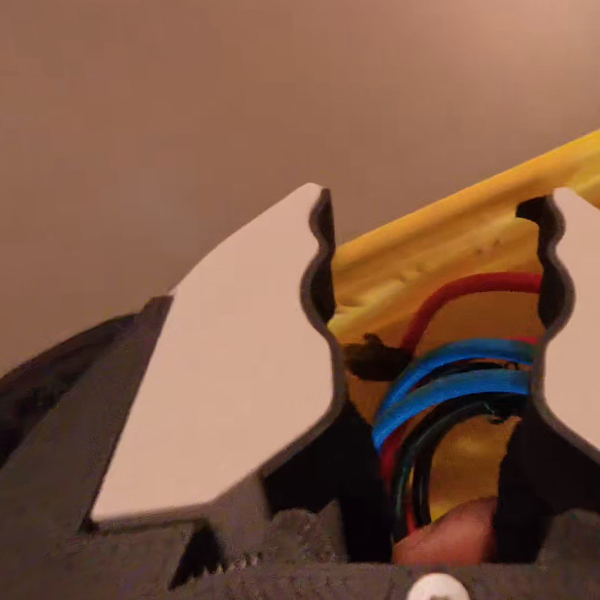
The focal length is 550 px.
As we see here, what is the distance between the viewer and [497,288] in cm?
16.5

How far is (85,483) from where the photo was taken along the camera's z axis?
2.96 inches

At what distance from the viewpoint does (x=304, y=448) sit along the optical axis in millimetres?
73

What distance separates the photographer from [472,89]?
0.216 meters

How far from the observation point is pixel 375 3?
230mm

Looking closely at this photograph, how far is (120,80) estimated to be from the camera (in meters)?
0.269

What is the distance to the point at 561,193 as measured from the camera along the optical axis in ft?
0.358

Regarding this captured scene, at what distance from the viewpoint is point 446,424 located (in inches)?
7.31

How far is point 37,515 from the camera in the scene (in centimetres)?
7.3
